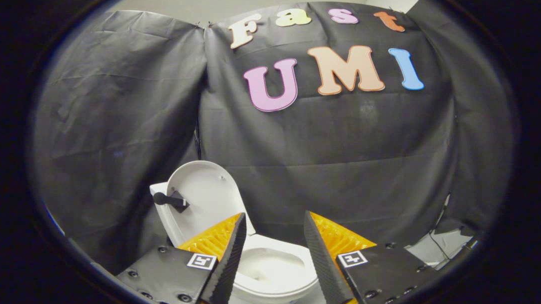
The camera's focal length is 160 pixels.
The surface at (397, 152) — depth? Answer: Approx. 25.0 in
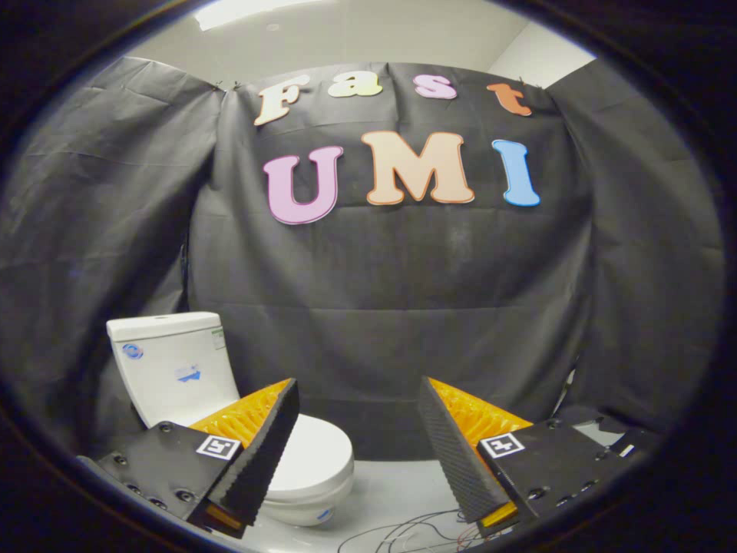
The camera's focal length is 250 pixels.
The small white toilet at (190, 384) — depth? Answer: Approx. 20.5 in
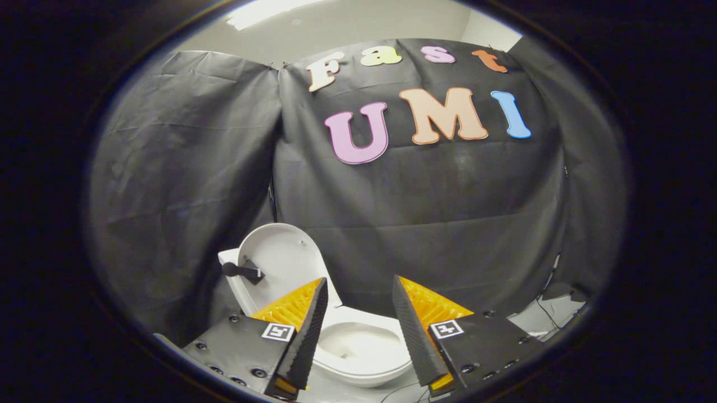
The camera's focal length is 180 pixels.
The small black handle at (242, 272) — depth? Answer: Approx. 15.4 in
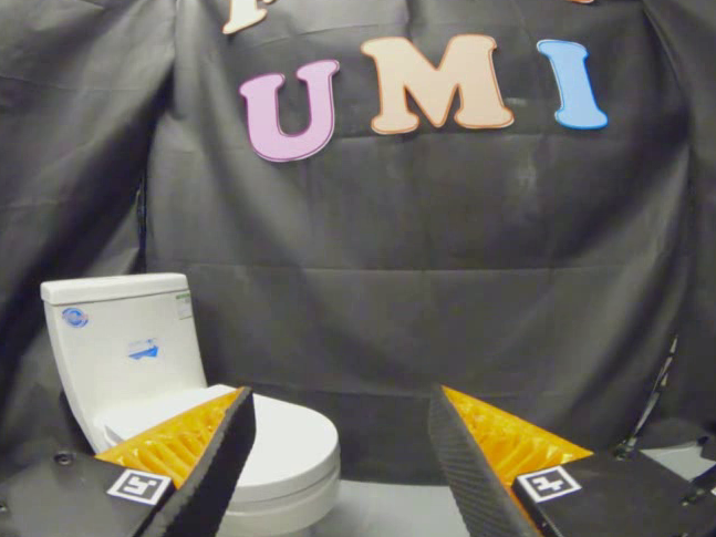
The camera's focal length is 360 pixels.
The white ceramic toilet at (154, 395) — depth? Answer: Approx. 28.5 in
